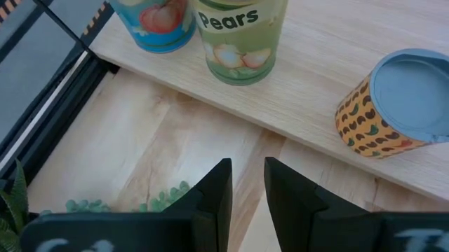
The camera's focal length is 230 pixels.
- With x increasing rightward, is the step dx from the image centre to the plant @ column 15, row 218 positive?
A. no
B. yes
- A
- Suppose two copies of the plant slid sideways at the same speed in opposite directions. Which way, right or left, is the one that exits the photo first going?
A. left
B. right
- A
